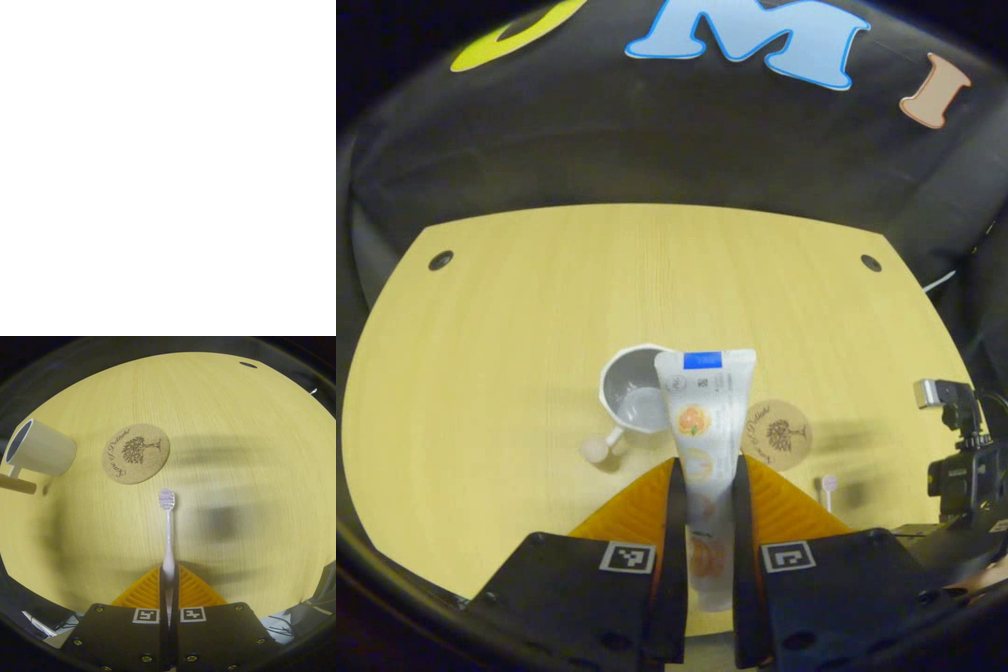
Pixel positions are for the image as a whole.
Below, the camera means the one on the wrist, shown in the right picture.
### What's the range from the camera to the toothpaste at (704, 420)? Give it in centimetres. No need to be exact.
Around 12 cm.

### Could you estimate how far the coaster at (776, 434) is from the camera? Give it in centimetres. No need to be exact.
Around 30 cm.

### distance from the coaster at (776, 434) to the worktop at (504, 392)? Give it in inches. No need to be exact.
Around 13 in.

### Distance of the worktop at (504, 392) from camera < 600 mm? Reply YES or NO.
YES.

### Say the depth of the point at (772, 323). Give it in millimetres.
Around 412 mm.

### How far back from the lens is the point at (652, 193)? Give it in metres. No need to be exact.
Around 0.59 m.

